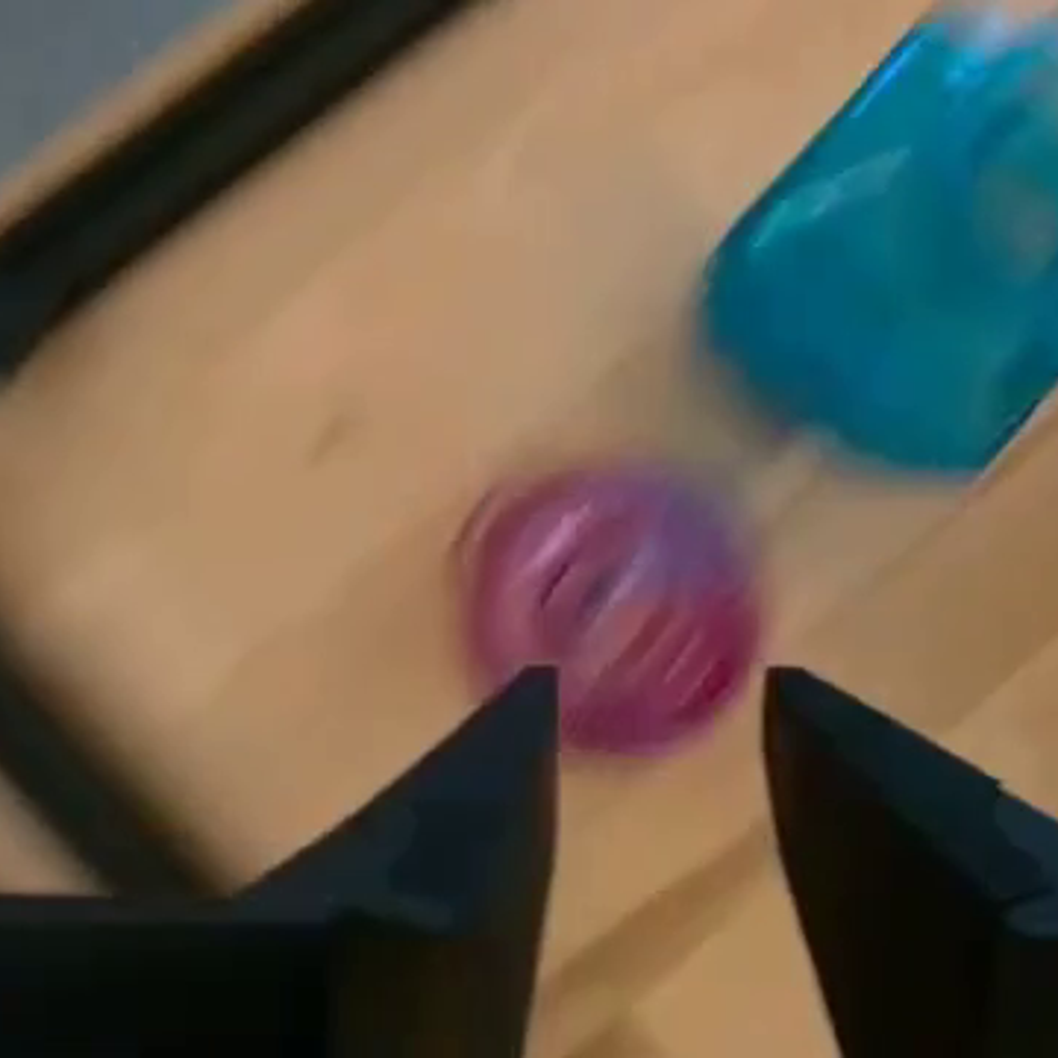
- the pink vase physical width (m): 0.083
